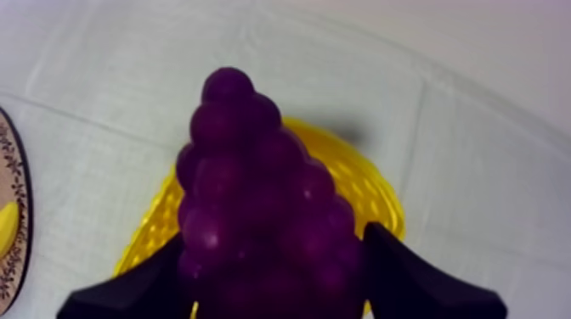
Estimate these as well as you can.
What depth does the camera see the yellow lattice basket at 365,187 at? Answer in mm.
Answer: 243 mm
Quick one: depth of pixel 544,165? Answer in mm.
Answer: 376 mm
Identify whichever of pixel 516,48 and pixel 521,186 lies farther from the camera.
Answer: pixel 521,186
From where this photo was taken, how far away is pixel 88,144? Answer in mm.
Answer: 298 mm
